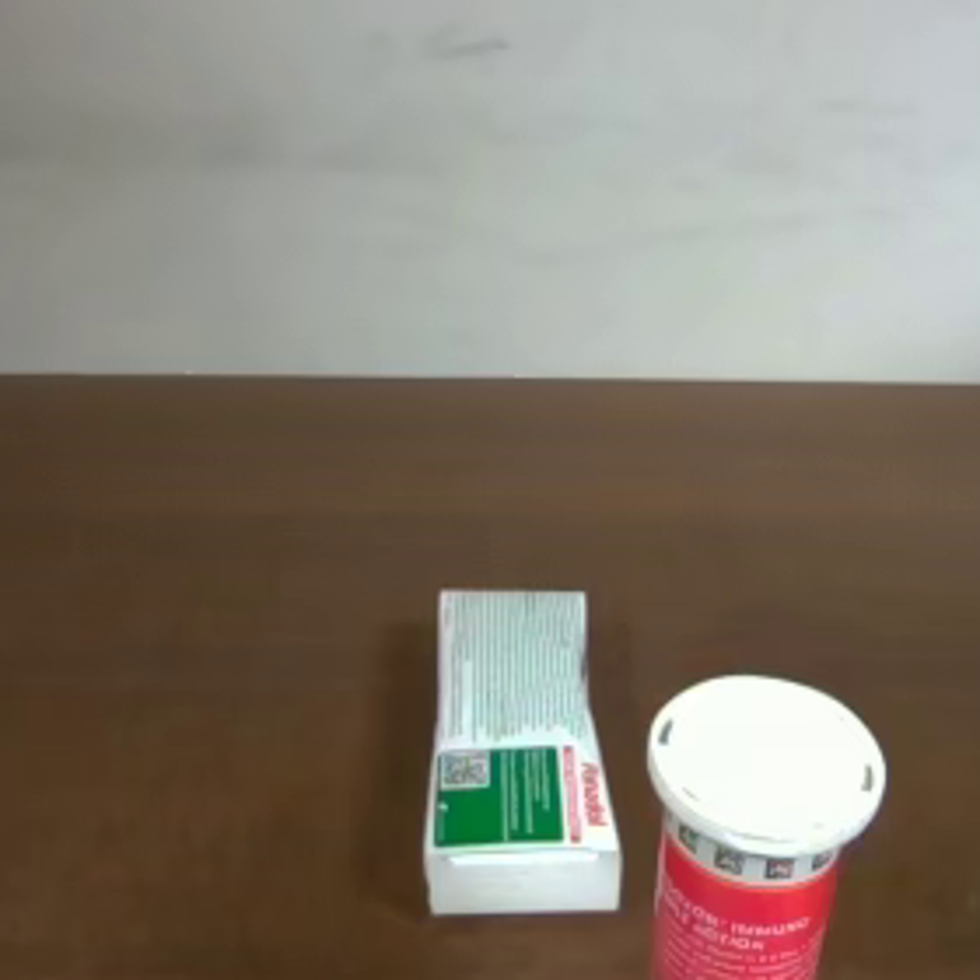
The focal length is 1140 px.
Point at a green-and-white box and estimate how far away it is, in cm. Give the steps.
Position in the image: (523, 848)
Endpoints: (435, 752), (596, 752)
Size in pixels = 596 - 435 = 161 px
True size ≈ 4.5 cm
Depth = focal length * true size / size in pixels = 1140 * 4.5 / 161 = 31.9 cm
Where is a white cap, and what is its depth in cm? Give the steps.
Position in the image: (764, 750)
Endpoints: (652, 766), (883, 766)
Size in pixels = 883 - 652 = 231 px
True size ≈ 3.3 cm
Depth = focal length * true size / size in pixels = 1140 * 3.3 / 231 = 16.3 cm
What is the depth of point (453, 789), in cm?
31.0
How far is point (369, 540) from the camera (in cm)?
47.7
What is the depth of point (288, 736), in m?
0.370
